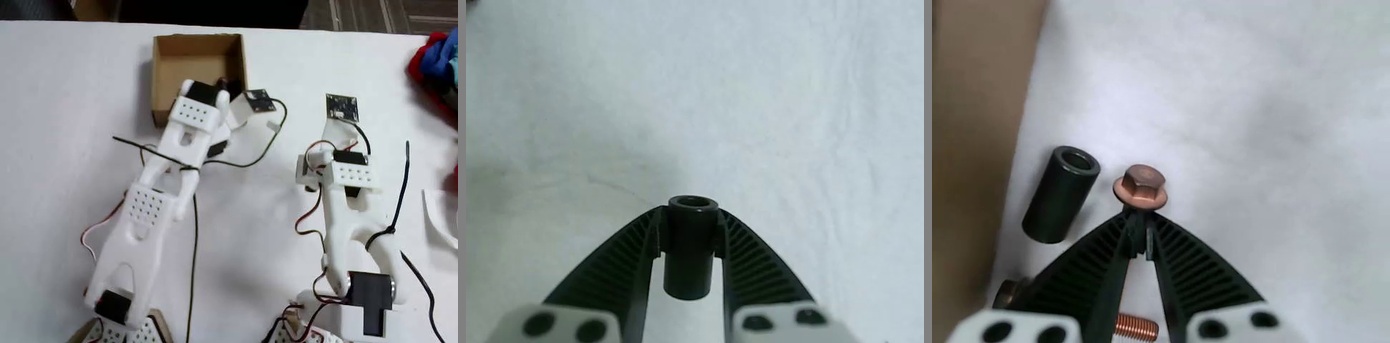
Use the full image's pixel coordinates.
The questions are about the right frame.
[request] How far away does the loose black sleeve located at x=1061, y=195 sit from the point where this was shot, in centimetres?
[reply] 11.2 centimetres
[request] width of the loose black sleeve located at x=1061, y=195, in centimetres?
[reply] 1.7 centimetres
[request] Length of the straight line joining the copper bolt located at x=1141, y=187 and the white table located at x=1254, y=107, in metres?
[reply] 0.048 metres
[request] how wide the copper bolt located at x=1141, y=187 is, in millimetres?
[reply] 19 millimetres
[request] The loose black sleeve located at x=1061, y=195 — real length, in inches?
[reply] 1.5 inches
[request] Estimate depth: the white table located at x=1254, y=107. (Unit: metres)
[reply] 0.112 metres
